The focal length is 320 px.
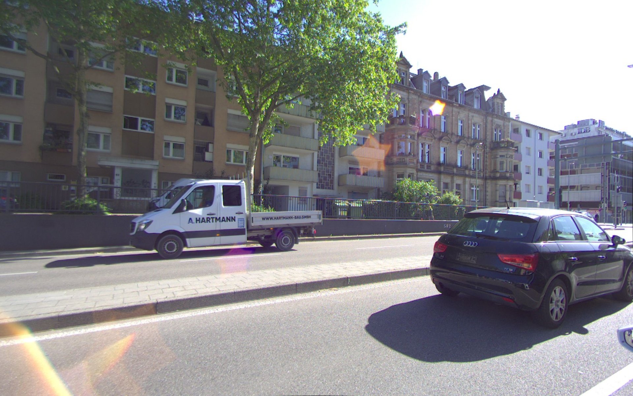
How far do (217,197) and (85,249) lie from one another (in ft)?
15.8

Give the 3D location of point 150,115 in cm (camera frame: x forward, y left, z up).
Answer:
(2412, 1255, 602)

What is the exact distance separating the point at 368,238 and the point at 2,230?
13.1 m

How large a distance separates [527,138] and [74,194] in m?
56.9

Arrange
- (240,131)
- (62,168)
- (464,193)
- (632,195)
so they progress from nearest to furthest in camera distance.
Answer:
(62,168), (240,131), (464,193), (632,195)

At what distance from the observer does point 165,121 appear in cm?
2455

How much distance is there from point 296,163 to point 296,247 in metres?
19.5

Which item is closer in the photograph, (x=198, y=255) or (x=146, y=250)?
(x=198, y=255)

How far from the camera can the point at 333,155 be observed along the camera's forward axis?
32.0 meters

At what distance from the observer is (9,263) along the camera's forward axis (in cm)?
801

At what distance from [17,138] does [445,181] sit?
40.8 meters

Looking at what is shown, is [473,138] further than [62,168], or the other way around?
[473,138]

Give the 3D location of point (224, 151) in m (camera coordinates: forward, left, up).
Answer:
(26.90, 7.82, 3.87)

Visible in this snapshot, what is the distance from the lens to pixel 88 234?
1115cm

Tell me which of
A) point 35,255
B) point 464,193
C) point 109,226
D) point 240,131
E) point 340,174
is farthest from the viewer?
point 464,193

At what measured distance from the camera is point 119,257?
29.7 feet

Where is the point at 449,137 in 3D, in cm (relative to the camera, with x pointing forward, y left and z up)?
(4141, -1669, 768)

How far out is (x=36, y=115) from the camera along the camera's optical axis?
68.2ft

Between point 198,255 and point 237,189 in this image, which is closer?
point 198,255

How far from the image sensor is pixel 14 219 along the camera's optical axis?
10.2 meters

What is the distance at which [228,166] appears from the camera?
2693 cm

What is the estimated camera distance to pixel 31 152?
20.7 metres

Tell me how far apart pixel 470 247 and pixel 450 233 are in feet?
1.22
